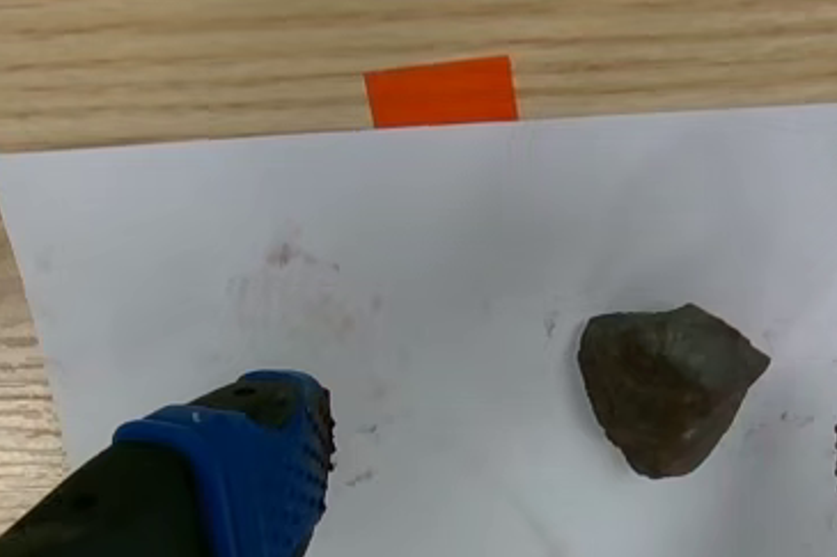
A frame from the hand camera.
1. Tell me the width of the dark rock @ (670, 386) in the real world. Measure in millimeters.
25 mm
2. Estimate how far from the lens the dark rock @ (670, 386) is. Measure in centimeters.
12 cm
